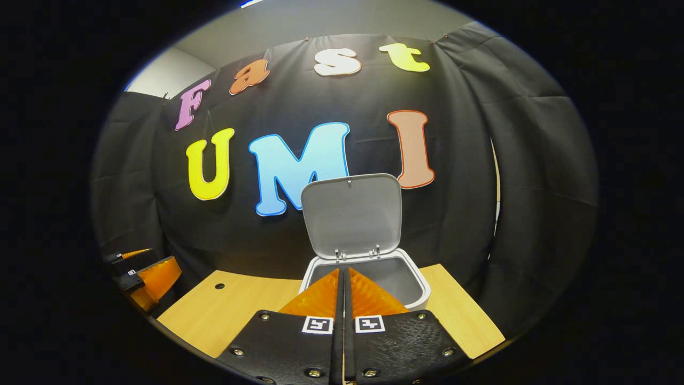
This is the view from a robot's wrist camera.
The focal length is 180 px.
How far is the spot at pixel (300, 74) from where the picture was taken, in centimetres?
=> It's about 47 centimetres away.
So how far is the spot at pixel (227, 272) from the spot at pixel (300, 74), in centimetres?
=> About 104 centimetres.
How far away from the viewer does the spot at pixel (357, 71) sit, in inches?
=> Estimated at 18 inches.
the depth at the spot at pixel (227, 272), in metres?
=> Estimated at 0.62 metres.
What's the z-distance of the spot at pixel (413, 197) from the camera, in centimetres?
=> 53 centimetres from the camera.
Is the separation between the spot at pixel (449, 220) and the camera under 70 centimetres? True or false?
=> True.
